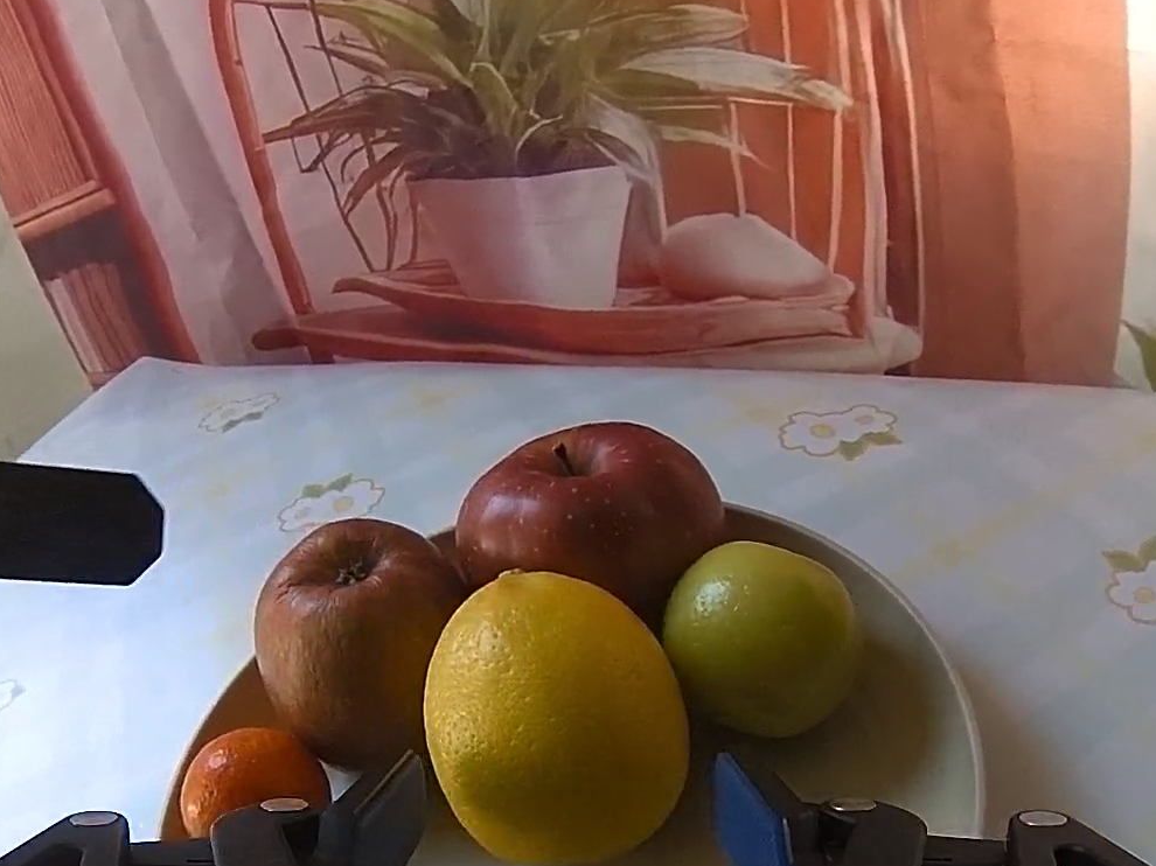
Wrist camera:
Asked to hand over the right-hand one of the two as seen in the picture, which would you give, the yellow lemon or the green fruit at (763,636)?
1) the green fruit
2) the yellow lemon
1) the green fruit
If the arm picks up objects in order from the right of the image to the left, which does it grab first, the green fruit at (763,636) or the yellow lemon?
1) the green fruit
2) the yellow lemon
1) the green fruit
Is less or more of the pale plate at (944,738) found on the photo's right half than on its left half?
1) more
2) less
1) more
